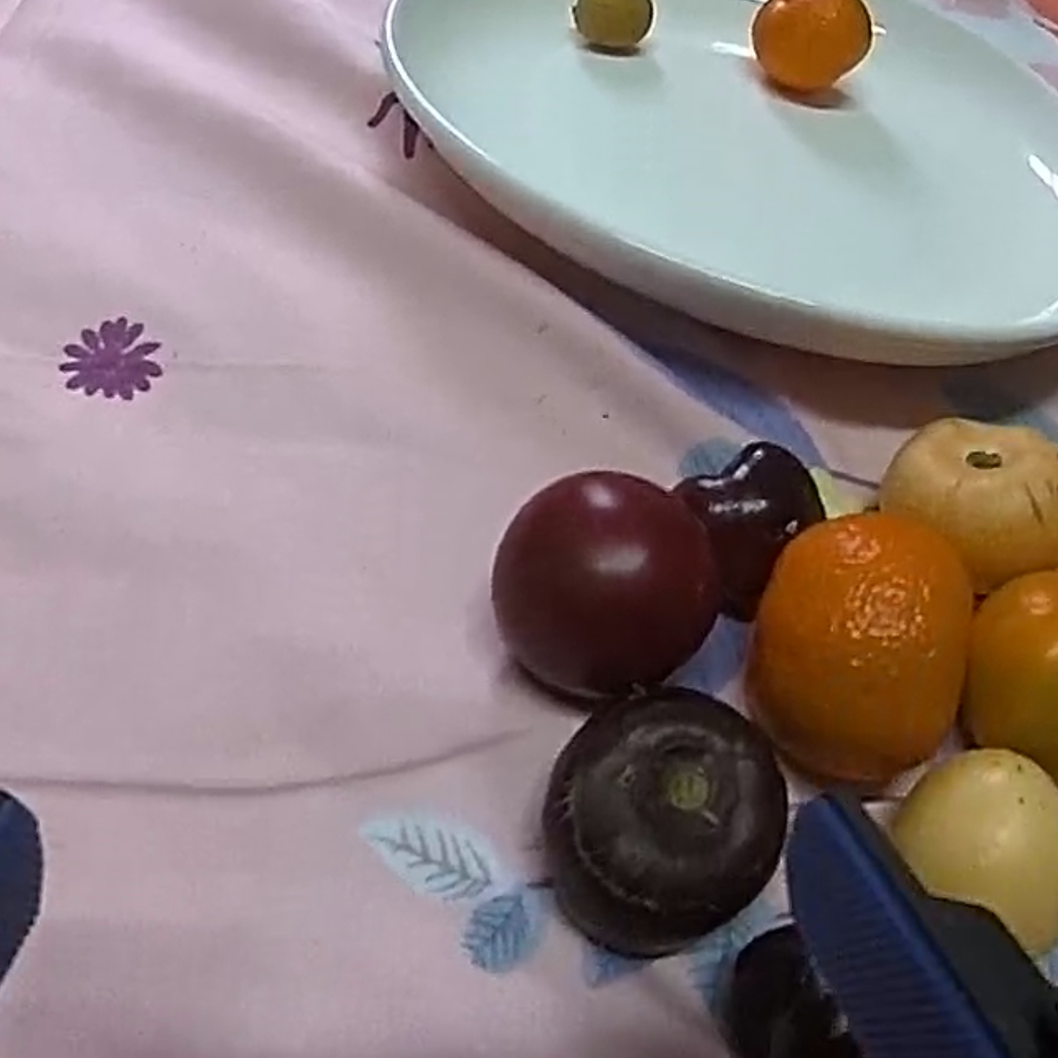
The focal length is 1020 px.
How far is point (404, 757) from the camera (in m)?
0.18
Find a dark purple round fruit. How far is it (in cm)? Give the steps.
Position in the image: (607, 590)
Endpoints: (493, 606), (715, 561)
Span in pixels = sqrt((715 - 493)^2 + (606 - 561)^2) = 227 px
Actual span: about 3.9 cm
Depth = focal length * actual span / span in pixels = 1020 * 3.9 / 227 = 17.5 cm
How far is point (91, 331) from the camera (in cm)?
24.1
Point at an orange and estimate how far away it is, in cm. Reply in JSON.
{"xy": [865, 612], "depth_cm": 15.5}
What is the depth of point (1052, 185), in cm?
29.4
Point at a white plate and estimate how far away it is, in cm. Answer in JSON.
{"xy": [938, 210], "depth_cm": 29.0}
